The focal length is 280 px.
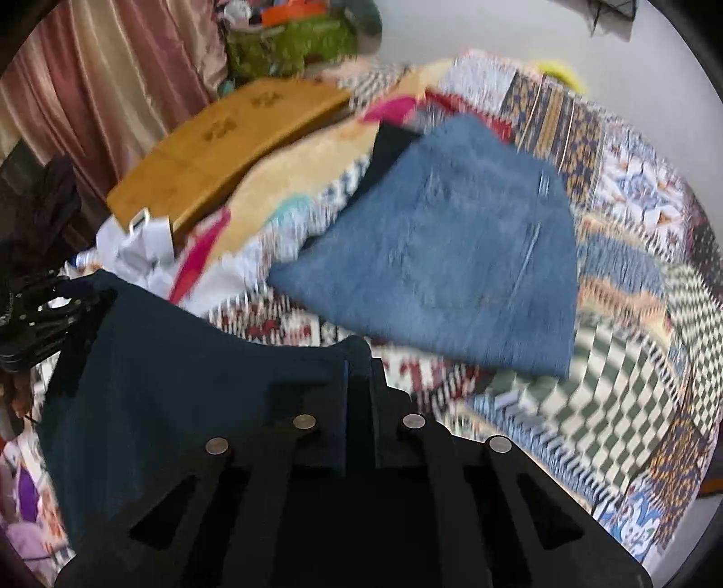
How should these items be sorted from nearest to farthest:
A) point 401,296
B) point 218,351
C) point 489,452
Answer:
point 489,452 < point 218,351 < point 401,296

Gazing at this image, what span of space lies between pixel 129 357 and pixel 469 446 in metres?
0.23

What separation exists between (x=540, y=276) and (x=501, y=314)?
0.173 feet

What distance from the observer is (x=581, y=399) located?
5.14 inches

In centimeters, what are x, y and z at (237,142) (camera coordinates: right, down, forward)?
(-20.6, -28.0, 41.2)

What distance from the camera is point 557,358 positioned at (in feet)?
0.46

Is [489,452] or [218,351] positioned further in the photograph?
[218,351]

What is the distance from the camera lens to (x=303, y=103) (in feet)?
1.52

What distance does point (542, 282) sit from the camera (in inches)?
7.13

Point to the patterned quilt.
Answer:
(633,344)

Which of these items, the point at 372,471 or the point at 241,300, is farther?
the point at 241,300

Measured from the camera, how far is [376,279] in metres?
0.23

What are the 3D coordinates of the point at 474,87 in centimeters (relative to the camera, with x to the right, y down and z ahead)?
(21.0, -36.6, 34.7)

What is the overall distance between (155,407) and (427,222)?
0.877 ft

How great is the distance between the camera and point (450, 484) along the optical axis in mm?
51

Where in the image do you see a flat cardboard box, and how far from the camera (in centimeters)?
(226, 140), 41.9 centimeters

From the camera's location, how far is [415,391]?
0.17m

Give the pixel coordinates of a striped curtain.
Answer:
(104, 91)

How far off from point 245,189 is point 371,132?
0.664 ft

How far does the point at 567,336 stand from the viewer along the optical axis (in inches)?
5.56
